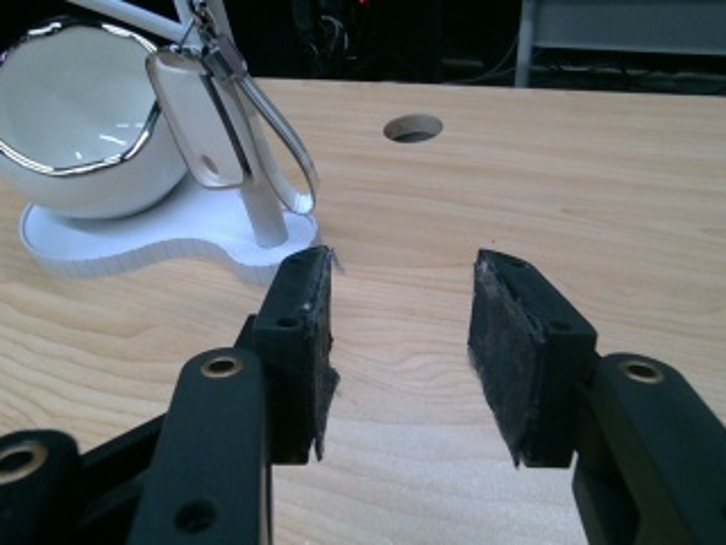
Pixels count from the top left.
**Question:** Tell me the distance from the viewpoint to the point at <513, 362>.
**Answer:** 3.3 inches

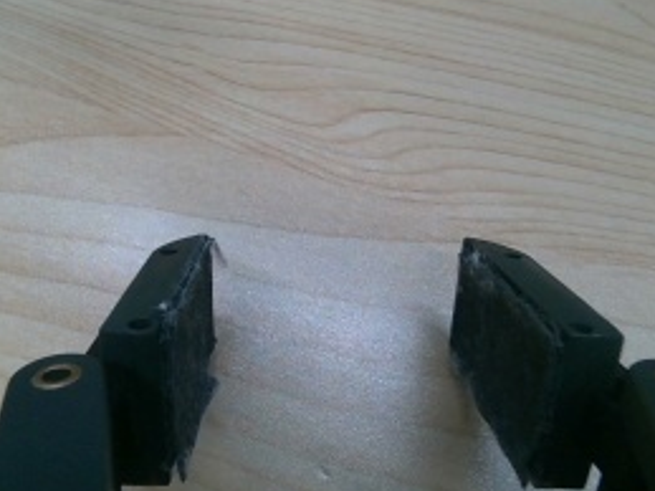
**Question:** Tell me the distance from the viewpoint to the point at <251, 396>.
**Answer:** 4.0 inches

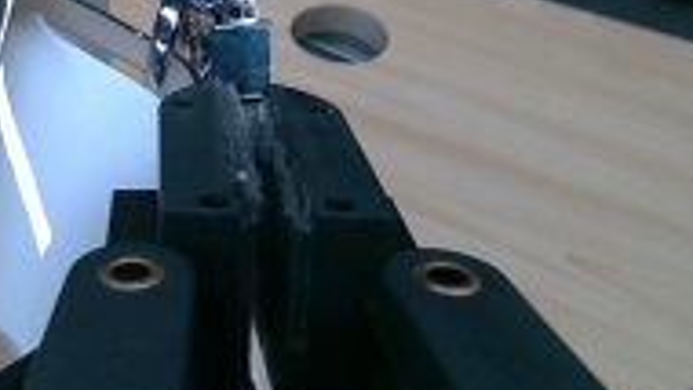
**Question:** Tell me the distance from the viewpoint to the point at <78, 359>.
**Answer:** 2.4 inches

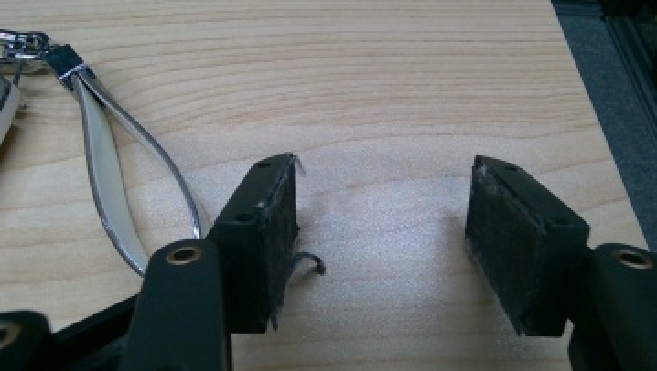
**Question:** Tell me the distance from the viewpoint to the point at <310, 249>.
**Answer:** 4.3 inches

